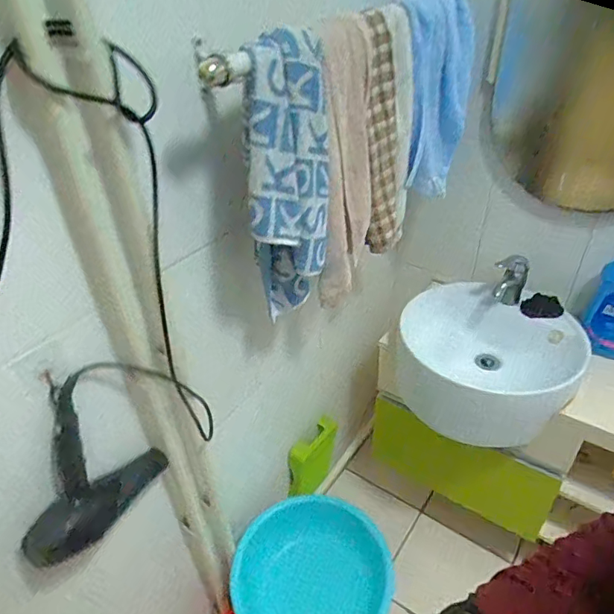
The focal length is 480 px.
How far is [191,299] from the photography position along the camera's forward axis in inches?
47.84

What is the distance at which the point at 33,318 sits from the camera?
606 mm

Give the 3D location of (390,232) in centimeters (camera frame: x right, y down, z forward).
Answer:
(15.8, -14.2, 93.1)

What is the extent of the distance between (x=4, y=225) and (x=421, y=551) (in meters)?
1.529

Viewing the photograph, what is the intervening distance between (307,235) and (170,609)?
3.931 feet

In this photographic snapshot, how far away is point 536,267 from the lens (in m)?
1.310

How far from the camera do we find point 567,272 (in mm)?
1265

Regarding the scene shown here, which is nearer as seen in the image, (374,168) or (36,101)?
(36,101)

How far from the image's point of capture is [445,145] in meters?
1.218

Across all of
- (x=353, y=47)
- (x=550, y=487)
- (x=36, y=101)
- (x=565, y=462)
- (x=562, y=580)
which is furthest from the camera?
(x=550, y=487)

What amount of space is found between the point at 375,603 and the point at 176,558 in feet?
2.069

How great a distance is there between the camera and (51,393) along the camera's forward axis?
64.6 cm

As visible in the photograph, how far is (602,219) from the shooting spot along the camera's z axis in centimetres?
107.6

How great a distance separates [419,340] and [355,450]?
1.499 feet

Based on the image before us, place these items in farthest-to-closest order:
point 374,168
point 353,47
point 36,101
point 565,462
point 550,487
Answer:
1. point 550,487
2. point 565,462
3. point 374,168
4. point 353,47
5. point 36,101

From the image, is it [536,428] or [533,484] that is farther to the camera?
[533,484]

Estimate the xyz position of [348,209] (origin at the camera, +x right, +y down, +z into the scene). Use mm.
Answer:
(72, -170, 852)

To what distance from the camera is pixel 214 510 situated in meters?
1.058

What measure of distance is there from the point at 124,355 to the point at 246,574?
65.3 cm

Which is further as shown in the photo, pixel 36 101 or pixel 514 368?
pixel 514 368

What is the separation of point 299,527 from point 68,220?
922 millimetres

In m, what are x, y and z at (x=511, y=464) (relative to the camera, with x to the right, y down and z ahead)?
(0.557, 0.430, 1.307)

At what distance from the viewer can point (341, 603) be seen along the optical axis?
109.0 centimetres
